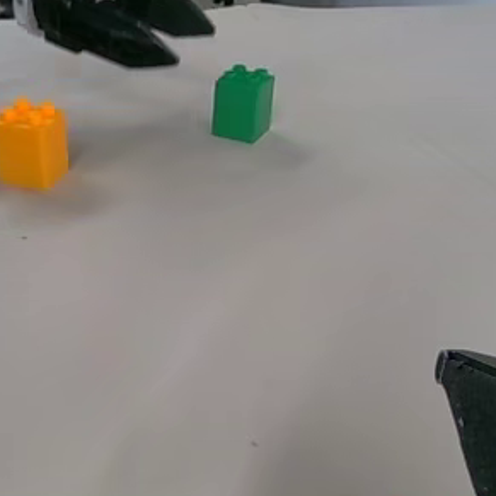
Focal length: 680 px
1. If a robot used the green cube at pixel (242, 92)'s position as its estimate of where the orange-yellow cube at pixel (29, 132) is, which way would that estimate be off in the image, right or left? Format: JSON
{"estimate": "right"}
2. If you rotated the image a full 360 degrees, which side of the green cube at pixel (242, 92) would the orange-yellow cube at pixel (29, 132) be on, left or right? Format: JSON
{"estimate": "left"}
